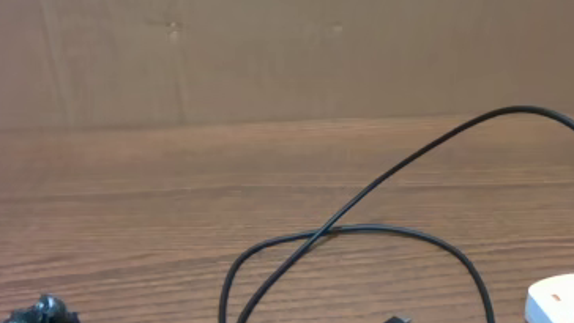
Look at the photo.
<question>If you measured from the camera, would the spot at pixel (202, 273) or the spot at pixel (169, 118) be closer? Tell me briefly.</question>
<answer>Closer: the spot at pixel (202, 273)</answer>
<question>Determine whether the spot at pixel (73, 205) is located at a distance greater than 0.84 meters from the camera.</question>
<answer>No.</answer>
<question>Need depth of the spot at pixel (445, 256) from the camera. Roughly is fine. Tell me briefly.</question>
<answer>About 0.39 meters.</answer>
<question>distance from the spot at pixel (169, 118) to the spot at pixel (0, 252)? Roughly is fine. Tell me briefly.</question>
<answer>It comes to 0.26 meters.</answer>
<question>distance the spot at pixel (445, 256) and the spot at pixel (202, 273)
Roughly is fine. Tell me briefly.</question>
<answer>Best guess: 0.19 meters.</answer>
<question>distance camera the spot at pixel (0, 252)
Roughly is fine. Tell me briefly.</question>
<answer>Approximately 0.44 meters.</answer>
<question>Estimate the distance between the camera and the spot at pixel (402, 259). Roughly is fine. Tell me briefly.</question>
<answer>Approximately 0.39 meters.</answer>
<question>How far is the spot at pixel (224, 118) from me, looking through this camera? Roughly is fine. Tell me briefly.</question>
<answer>It's roughly 0.65 meters from the lens.</answer>
